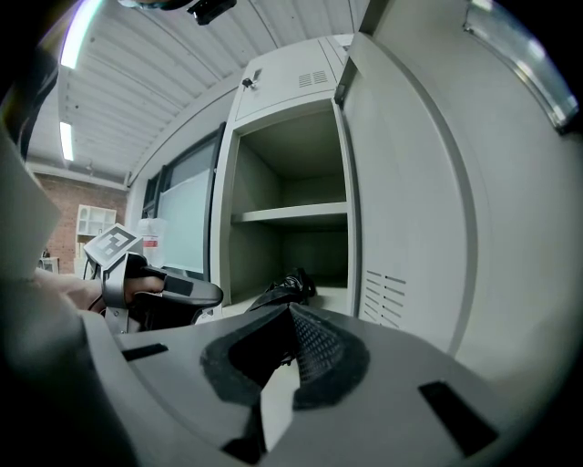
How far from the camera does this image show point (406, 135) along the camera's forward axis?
79 millimetres

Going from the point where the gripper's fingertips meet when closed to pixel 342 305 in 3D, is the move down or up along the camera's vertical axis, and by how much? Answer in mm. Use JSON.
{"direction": "down", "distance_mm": 111}

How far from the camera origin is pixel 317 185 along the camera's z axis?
0.596m

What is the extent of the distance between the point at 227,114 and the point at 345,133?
1931 mm

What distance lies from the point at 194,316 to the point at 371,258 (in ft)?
0.708

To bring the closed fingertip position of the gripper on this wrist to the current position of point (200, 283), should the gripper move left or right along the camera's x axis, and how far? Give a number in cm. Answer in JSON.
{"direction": "left", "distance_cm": 9.6}

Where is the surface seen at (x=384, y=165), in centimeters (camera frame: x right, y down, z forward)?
(9.8, -7.1, 12.1)

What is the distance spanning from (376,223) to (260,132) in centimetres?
33.9

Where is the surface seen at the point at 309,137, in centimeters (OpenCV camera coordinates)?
(4.6, -25.4, 32.4)

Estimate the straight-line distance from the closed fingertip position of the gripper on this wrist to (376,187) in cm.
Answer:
15.5

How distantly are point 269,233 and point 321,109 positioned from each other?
0.413 metres

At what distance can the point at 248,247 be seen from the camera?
1.239ft

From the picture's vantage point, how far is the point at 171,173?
1906mm

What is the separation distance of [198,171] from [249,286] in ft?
6.195

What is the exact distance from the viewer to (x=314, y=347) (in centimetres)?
7.2

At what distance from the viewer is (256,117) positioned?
25.8cm

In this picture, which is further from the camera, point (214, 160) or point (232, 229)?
point (214, 160)

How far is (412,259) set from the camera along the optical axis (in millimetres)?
88

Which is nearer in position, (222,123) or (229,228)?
(229,228)

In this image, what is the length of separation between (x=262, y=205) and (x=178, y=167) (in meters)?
2.504

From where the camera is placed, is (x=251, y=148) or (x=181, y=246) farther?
(x=181, y=246)

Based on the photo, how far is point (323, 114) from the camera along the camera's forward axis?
24.3 centimetres

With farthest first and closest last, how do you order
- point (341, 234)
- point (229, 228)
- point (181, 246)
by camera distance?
point (181, 246)
point (341, 234)
point (229, 228)

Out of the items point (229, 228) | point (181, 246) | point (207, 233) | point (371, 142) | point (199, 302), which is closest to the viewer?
point (199, 302)

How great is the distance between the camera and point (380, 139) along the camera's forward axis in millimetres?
120

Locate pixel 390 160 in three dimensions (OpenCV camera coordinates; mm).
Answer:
(97, -71, 110)

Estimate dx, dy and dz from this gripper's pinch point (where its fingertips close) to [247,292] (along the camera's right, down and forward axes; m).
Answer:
(-0.117, 0.113, 0.249)
